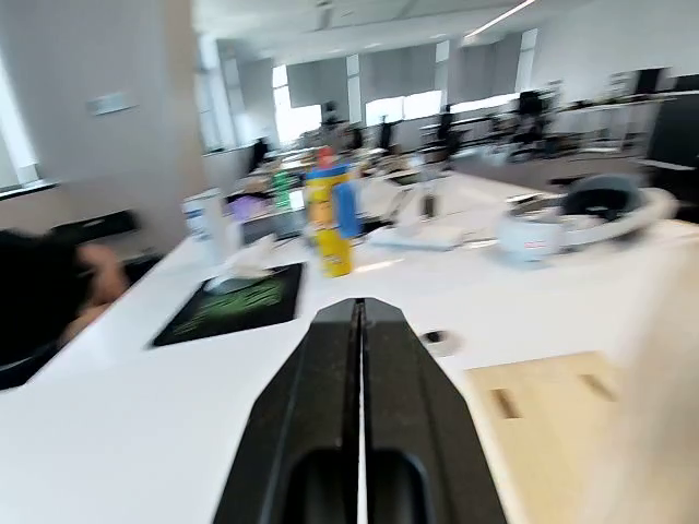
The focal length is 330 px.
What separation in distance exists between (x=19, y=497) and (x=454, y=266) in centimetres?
65.2

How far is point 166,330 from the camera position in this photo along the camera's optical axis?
1.886ft

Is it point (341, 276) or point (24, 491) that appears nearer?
point (24, 491)

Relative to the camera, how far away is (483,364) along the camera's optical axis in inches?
14.99

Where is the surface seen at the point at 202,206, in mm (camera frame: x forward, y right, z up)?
(827, -385, 198)

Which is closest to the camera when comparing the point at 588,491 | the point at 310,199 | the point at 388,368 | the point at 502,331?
the point at 388,368

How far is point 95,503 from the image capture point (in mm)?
287

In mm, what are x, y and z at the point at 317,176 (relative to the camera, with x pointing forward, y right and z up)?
(602, -72, 200)

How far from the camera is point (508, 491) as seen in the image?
0.240 m

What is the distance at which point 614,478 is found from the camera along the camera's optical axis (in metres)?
0.222

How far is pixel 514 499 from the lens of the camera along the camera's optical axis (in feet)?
0.759

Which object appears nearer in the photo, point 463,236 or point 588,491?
point 588,491

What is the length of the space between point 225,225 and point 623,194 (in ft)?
2.948

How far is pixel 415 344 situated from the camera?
2.81 inches

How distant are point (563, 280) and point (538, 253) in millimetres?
70

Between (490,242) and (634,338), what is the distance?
0.376 m

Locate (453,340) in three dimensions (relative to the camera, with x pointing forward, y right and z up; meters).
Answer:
(0.426, 0.125, -0.070)

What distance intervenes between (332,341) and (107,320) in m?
0.762

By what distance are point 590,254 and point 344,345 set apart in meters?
0.674

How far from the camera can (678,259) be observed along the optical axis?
531 millimetres

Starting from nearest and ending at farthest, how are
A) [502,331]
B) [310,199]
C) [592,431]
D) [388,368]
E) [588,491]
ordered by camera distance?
[388,368] < [588,491] < [592,431] < [502,331] < [310,199]

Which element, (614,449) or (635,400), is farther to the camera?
(635,400)

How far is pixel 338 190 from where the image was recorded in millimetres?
593
